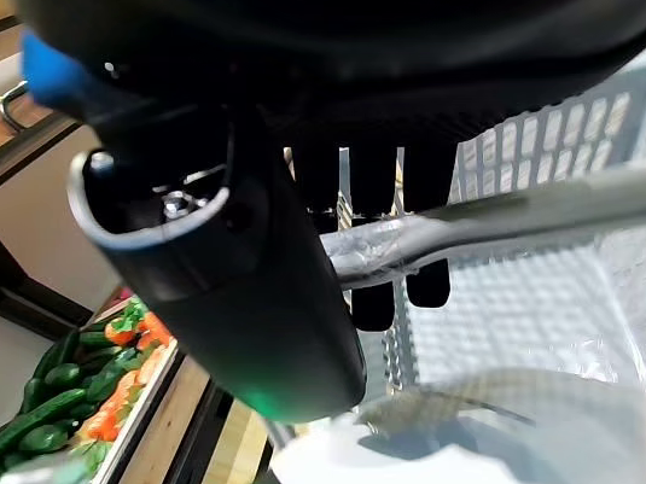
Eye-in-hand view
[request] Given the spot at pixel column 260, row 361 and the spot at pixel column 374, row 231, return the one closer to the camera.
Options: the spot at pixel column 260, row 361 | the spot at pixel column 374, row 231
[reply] the spot at pixel column 260, row 361
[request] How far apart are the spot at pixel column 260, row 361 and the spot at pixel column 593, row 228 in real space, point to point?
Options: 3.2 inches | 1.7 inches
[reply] 3.2 inches
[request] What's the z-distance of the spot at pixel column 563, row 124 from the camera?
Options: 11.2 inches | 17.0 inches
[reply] 11.2 inches
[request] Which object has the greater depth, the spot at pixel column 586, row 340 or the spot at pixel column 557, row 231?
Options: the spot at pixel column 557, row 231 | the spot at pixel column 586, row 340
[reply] the spot at pixel column 586, row 340
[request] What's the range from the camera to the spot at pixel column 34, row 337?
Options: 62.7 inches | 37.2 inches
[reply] 37.2 inches
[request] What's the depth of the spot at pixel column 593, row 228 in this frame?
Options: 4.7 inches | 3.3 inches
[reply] 3.3 inches
